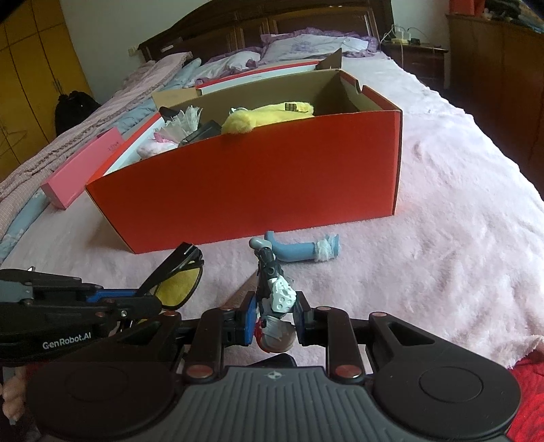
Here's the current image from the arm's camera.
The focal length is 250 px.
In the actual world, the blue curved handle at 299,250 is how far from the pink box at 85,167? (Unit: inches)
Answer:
26.6 inches.
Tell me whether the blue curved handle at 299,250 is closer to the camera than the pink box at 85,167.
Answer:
Yes.
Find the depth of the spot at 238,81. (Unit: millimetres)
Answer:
559 millimetres.
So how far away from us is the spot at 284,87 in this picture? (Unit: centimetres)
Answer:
36.9 centimetres.
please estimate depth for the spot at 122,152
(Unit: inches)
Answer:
11.4 inches.
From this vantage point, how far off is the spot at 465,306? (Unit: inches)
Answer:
6.4 inches.
